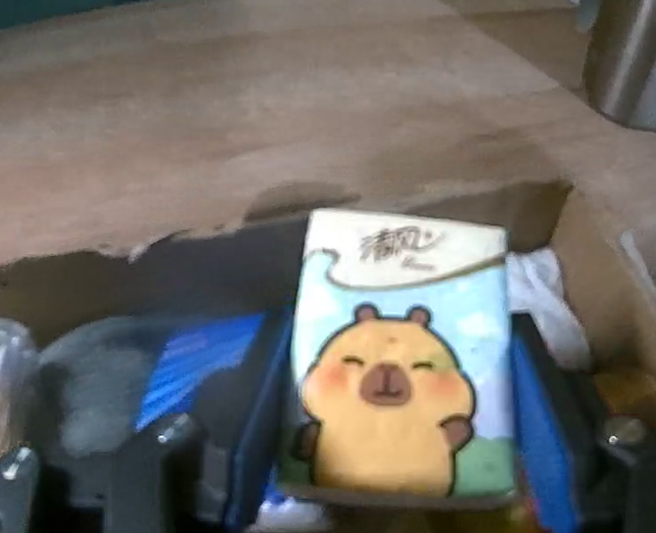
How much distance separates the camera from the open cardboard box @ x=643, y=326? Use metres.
0.145 metres or so.

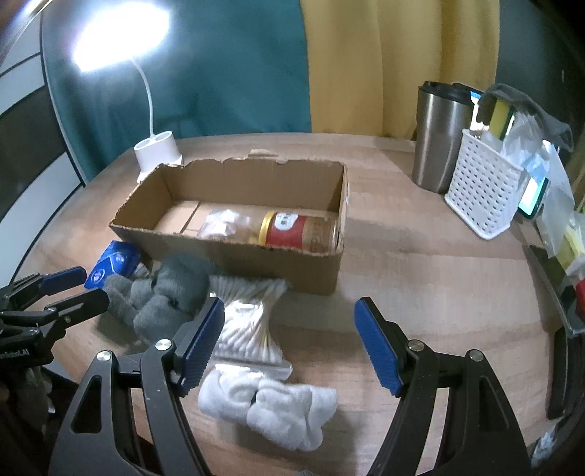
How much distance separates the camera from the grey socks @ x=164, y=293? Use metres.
0.171 metres or so.

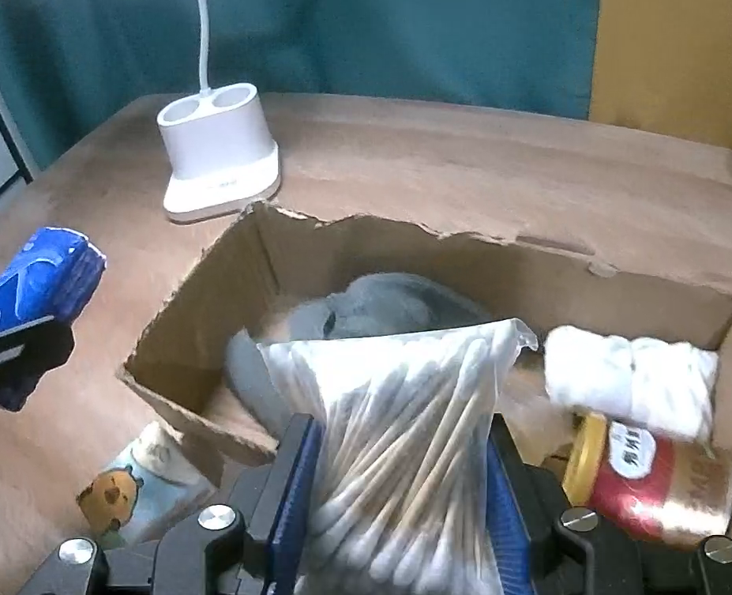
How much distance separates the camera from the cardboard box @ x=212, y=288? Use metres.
0.243 metres or so.

